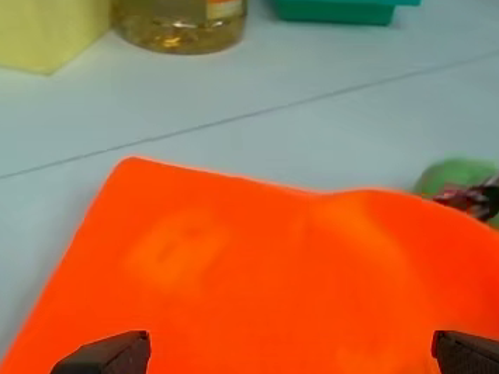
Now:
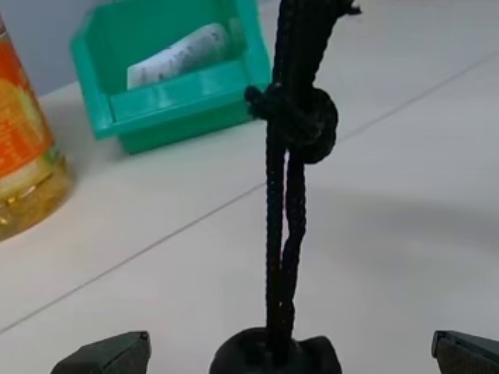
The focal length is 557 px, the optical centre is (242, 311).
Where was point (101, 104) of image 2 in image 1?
out of view
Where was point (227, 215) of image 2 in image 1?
[390, 88]
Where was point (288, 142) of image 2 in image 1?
moved
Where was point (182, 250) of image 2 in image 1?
[363, 102]
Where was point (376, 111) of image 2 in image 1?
[482, 49]
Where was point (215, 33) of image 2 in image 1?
out of view
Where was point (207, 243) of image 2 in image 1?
[382, 102]
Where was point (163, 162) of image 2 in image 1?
[317, 35]
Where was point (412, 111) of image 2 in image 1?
out of view
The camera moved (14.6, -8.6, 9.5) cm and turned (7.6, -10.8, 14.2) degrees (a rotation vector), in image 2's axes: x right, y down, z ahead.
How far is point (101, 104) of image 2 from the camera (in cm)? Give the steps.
Same point in image 1: out of view, so can't triangulate
Depth ≈ 34.7 cm
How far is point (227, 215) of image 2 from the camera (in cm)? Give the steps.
Same point in image 1: (390, 88)
Lens distortion: small
With the camera's turn undone = (390, 88) rotated by (-7.6, 10.8, -14.2) degrees = (445, 117)
Disparity in x = 445 - 227 = 218 px
Pixels from centre = 445 - 242 = 203 px
Depth = (focal length · move right - pixels from centre · move ahead) / disparity = (557 · 14.6 - 203 · 9.5) / 218 = (8132.2 - 1928.5) / 218 = 6203.7 / 218 = 28.5 cm
